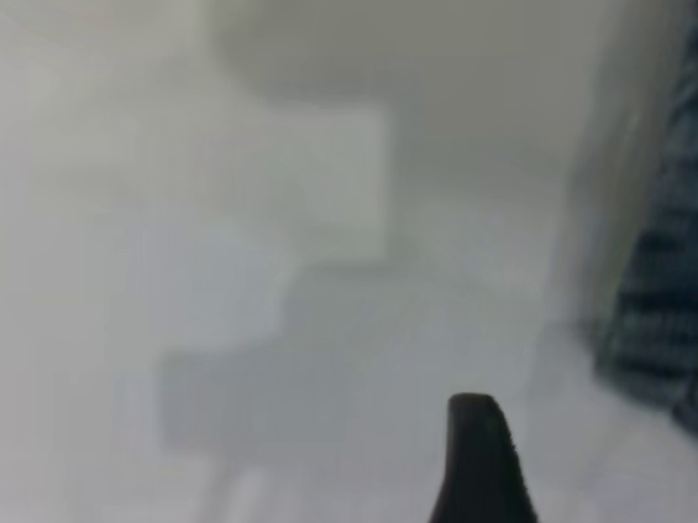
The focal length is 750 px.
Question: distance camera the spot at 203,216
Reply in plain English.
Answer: The spot at 203,216 sits about 166 millimetres away.

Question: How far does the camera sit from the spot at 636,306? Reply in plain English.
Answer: 149 millimetres from the camera.

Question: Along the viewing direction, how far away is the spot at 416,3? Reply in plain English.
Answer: I'd say 153 millimetres.

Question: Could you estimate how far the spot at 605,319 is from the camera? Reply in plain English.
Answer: The spot at 605,319 sits about 168 millimetres away.

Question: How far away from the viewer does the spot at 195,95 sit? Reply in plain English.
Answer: I'd say 160 millimetres.

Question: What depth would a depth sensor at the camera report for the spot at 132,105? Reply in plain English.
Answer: It's roughly 160 millimetres from the lens.

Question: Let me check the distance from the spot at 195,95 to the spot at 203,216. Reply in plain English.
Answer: Looks like 26 millimetres.

